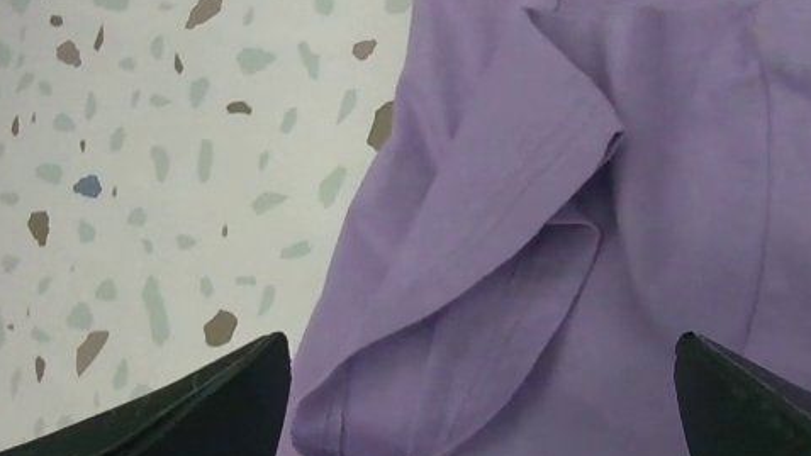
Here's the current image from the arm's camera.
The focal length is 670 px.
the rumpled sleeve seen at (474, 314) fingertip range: 8.0 cm
